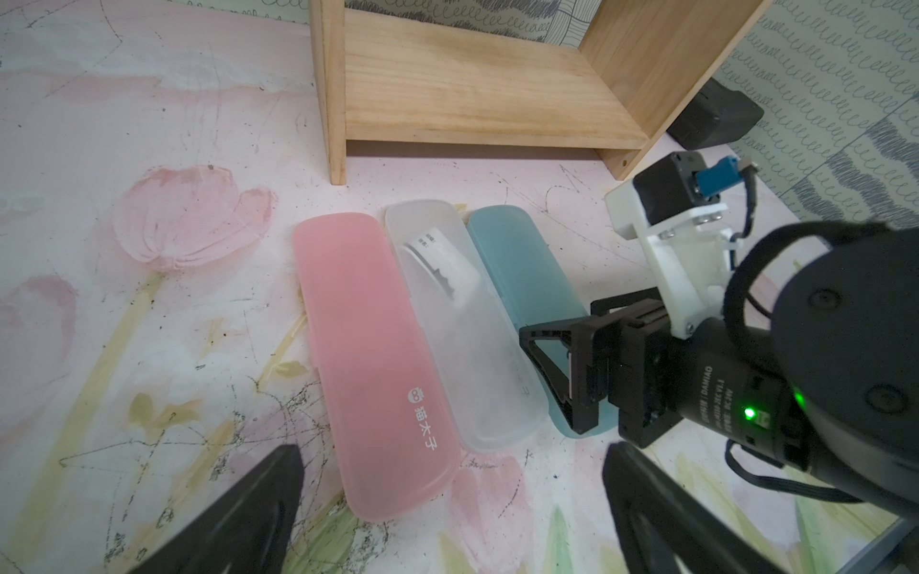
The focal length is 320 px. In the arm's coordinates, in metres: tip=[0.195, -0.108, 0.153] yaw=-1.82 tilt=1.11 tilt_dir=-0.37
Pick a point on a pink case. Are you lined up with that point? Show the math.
Pink case: pixel (394, 433)
Spot straight below the gripper: (403, 497)
Error right in the picture ~ -0.010 m
Error up in the picture ~ 0.031 m
Picture right, in the arm's axes = (cos(yaw), sin(yaw)) = (cos(-1.82), sin(-1.82)) = (-0.247, -0.969)
Picture up, in the arm's axes = (-sin(yaw), cos(yaw)) = (0.969, -0.247)
Move = error right * picture right + error up * picture up = -0.010 * (-0.247, -0.969) + 0.031 * (0.969, -0.247) = (0.033, 0.002) m
New position = tip + move = (0.195, -0.108) + (0.033, 0.002) = (0.228, -0.106) m
Distance to move = sqrt(0.033**2 + 0.002**2) = 0.033 m
Lined up (within 0.02 m)? 0.033 >= 0.02, so no
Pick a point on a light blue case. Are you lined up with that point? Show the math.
Light blue case: pixel (528, 276)
Spot straight below the gripper: (403, 497)
Error right in the picture ~ 0.101 m
Error up in the picture ~ 0.166 m
Picture right, in the arm's axes = (cos(yaw), sin(yaw)) = (cos(-1.82), sin(-1.82)) = (-0.247, -0.969)
Picture up, in the arm's axes = (-sin(yaw), cos(yaw)) = (0.969, -0.247)
Move = error right * picture right + error up * picture up = 0.101 * (-0.247, -0.969) + 0.166 * (0.969, -0.247) = (0.136, -0.139) m
New position = tip + move = (0.195, -0.108) + (0.136, -0.139) = (0.331, -0.247) m
Distance to move = sqrt(0.136**2 + (-0.139)**2) = 0.194 m
Lined up (within 0.02 m)? 0.194 >= 0.02, so no
